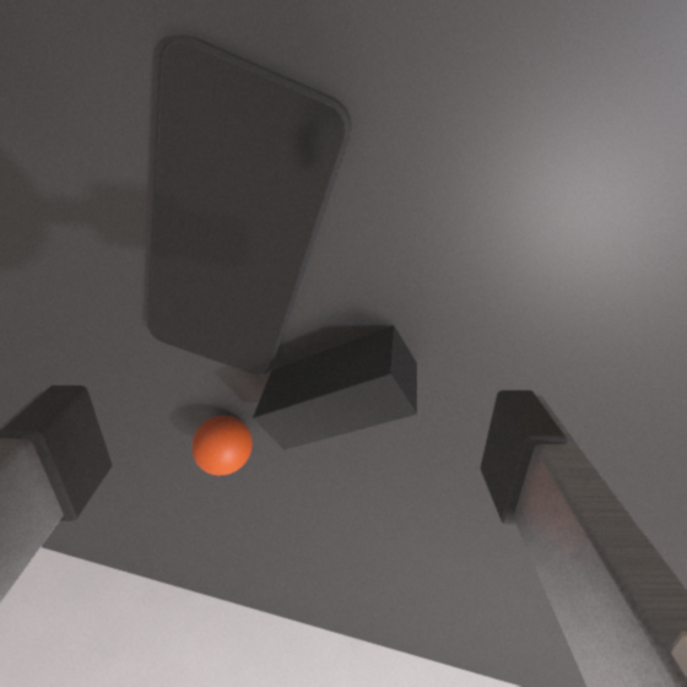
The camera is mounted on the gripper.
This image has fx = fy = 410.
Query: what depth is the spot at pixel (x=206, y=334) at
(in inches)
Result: 9.4 in
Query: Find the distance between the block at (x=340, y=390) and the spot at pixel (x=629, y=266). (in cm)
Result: 14.5 cm
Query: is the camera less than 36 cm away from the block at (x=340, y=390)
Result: yes
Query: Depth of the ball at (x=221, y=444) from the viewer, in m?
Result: 0.266 m
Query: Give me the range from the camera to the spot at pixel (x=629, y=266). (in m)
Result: 0.187 m
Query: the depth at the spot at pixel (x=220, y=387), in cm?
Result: 27.8 cm
